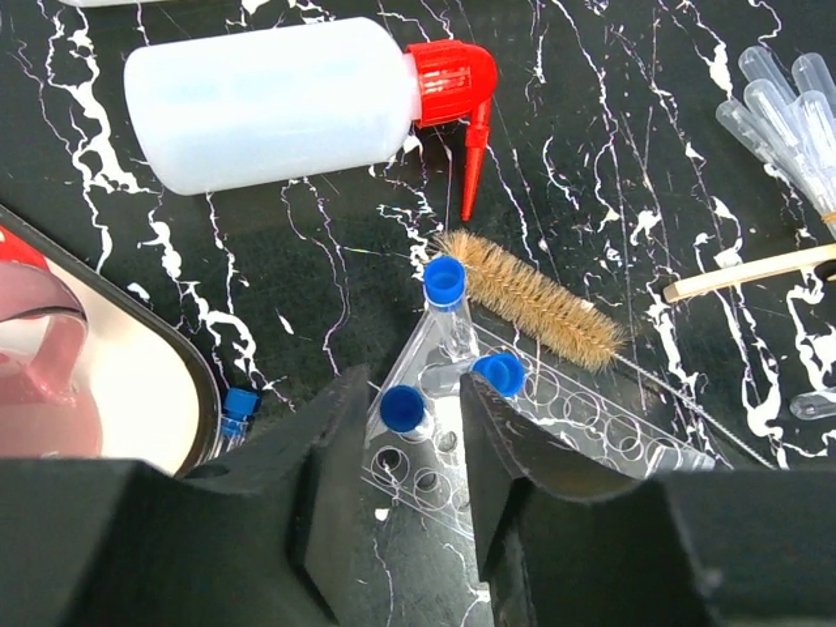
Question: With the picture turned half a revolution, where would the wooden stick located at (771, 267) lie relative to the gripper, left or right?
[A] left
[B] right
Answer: [A]

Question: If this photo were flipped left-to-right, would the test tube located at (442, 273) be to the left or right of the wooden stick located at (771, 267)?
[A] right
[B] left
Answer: [A]

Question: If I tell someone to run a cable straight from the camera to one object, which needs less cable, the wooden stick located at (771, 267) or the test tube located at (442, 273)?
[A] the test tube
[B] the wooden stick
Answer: [A]

